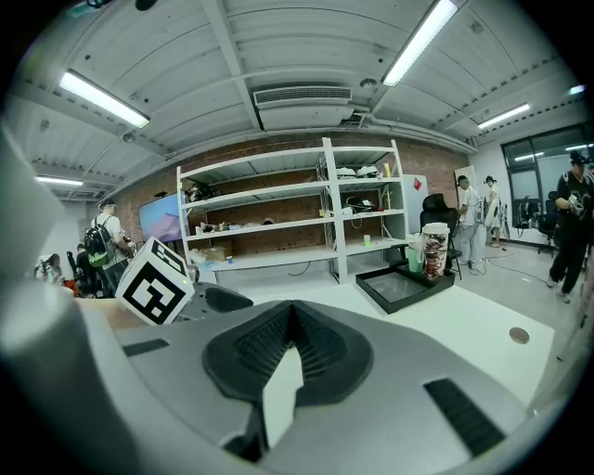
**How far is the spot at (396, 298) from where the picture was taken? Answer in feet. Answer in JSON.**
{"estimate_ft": 1.2}

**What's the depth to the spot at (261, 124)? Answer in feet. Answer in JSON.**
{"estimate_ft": 6.4}

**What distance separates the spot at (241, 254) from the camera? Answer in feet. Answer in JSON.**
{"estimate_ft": 7.2}

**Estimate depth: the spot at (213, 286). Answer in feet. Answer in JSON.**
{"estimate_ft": 0.7}

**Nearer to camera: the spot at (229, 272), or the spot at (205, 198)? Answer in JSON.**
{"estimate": "spot at (205, 198)"}

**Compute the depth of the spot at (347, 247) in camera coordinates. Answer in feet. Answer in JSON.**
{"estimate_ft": 5.8}

